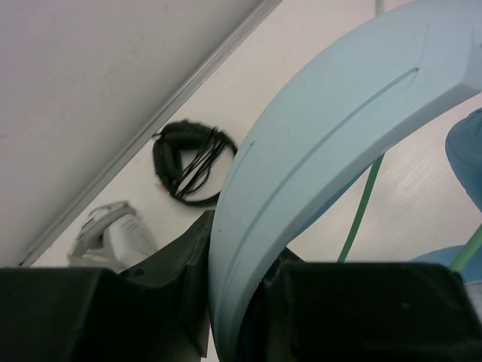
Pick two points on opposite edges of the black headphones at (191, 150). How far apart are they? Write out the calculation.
Actual size: about 15.4 cm
Opposite edges: (174, 197), (202, 124)
Size in the image = sqrt((202 - 174)^2 + (197 - 124)^2) = 78 px
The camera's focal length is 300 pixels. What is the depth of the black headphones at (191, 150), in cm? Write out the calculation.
Distance = focal length * actual size / size in the image = 300 * 15.4 / 78 = 59.2 cm
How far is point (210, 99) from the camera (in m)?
0.66
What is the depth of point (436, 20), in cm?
6.5
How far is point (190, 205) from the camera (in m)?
0.56
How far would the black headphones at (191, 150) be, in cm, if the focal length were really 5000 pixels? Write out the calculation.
Distance = focal length * actual size / size in the image = 5000 * 15.4 / 78 = 987.2 cm
